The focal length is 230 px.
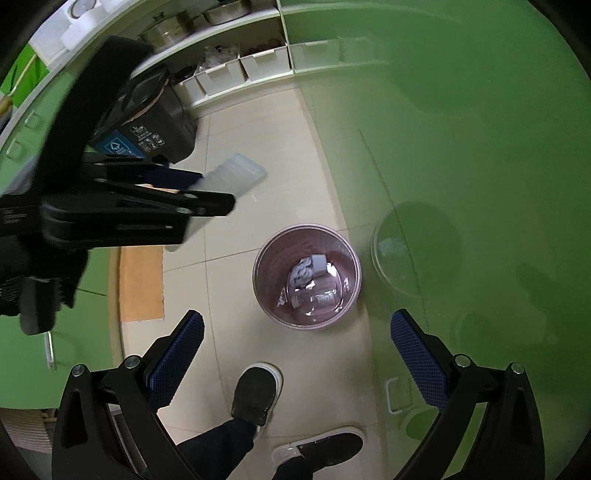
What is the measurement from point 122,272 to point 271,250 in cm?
75.1

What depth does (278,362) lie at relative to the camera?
57.7 cm

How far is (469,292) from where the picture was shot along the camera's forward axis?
109 mm

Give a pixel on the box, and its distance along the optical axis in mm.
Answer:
[240,174], 202 mm

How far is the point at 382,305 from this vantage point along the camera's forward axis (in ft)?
1.206

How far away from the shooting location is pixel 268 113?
85.0cm

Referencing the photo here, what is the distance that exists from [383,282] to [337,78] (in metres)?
0.319

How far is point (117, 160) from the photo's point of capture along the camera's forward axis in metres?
0.131

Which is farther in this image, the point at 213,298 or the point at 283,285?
the point at 213,298

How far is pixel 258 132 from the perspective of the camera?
82.1 centimetres

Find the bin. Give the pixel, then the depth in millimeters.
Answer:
(307, 277), 584 millimeters

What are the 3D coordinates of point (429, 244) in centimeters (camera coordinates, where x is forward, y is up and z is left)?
(15.7, 0.5, -10.3)

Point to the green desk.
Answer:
(462,148)

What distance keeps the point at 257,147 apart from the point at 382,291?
70.7 cm

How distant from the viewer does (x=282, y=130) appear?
802mm

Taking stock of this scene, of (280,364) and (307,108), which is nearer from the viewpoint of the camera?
(280,364)

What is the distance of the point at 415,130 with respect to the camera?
127 millimetres

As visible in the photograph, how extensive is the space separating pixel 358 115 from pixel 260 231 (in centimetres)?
50.5

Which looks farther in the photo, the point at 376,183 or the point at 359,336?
the point at 359,336

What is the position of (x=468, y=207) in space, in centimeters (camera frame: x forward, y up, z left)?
(9.7, 2.4, -9.4)
